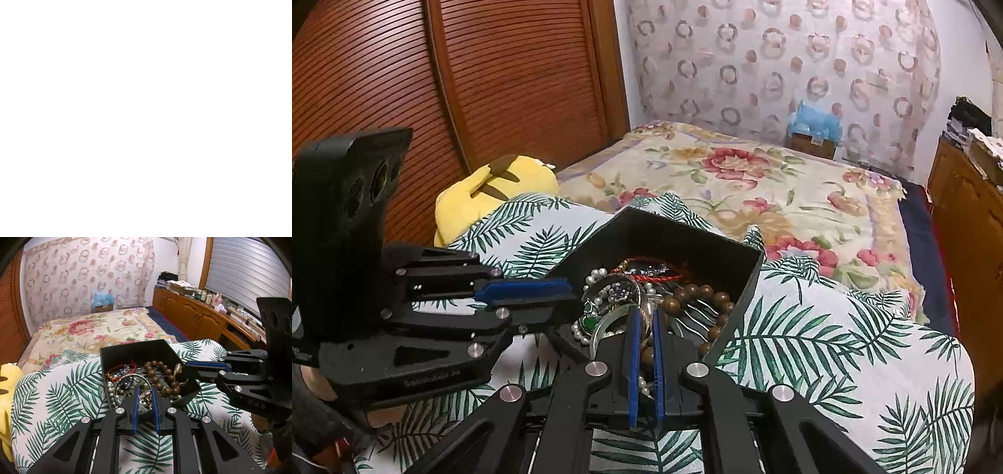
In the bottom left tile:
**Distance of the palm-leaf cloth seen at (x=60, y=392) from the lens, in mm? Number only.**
167

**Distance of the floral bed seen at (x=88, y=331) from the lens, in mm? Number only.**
829

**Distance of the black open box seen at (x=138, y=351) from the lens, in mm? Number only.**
217

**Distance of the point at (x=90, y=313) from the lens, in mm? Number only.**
1654

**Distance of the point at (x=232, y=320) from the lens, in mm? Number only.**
949

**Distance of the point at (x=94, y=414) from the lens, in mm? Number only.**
154

